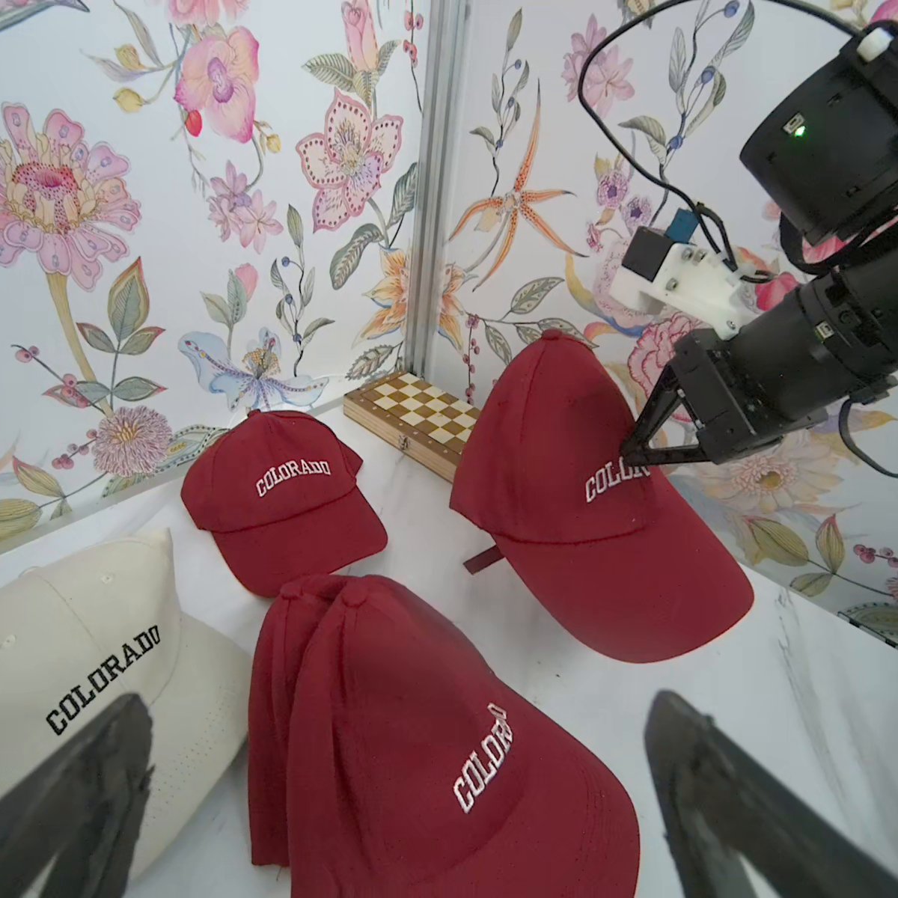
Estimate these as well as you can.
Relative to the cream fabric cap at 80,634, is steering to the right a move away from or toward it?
away from
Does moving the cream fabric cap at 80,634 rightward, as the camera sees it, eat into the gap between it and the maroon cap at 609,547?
yes
